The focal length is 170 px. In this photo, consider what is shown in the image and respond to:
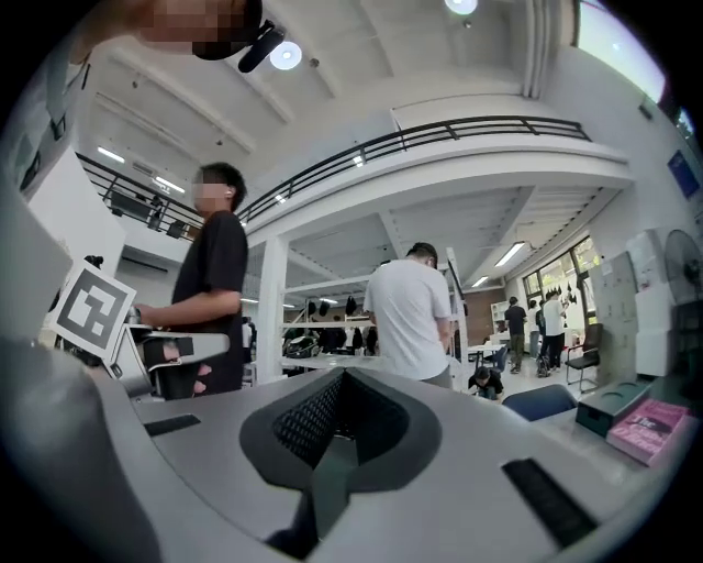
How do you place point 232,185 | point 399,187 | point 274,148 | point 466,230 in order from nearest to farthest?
1. point 232,185
2. point 399,187
3. point 466,230
4. point 274,148

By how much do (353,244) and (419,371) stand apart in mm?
2488

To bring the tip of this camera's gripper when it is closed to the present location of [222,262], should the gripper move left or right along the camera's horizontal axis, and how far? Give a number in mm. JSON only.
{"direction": "left", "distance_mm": 360}

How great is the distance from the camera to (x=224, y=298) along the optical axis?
1.383ft

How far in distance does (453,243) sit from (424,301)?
2762mm

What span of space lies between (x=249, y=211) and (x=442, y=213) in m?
3.60

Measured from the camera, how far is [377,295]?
0.90 meters

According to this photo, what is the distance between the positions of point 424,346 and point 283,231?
2051 mm

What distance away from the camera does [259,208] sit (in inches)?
123.25

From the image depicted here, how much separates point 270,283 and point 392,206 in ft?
5.60

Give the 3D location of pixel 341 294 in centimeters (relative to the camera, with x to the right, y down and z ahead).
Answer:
(-7.5, 10.9, 221.8)

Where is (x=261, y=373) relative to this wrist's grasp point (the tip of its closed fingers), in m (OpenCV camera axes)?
(-1.038, 1.025, 1.678)

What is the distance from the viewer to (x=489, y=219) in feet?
6.66

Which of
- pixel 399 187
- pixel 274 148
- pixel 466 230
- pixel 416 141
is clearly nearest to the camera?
pixel 399 187

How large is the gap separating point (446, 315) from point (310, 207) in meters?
1.87

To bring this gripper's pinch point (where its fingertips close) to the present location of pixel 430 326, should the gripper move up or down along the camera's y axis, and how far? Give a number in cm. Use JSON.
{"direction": "down", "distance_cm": 14.6}

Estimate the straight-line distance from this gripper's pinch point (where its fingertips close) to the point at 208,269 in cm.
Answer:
48.5

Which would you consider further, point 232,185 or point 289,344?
point 289,344

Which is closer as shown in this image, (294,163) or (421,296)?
(421,296)

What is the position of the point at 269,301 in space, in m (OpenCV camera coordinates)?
(-0.956, 0.196, 1.950)

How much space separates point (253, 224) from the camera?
231.4cm

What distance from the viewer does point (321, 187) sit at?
178.0 centimetres

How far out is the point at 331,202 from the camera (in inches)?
69.90

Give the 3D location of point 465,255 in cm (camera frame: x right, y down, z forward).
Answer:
(268.5, -68.9, 326.1)

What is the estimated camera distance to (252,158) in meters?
3.50

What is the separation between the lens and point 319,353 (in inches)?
84.47
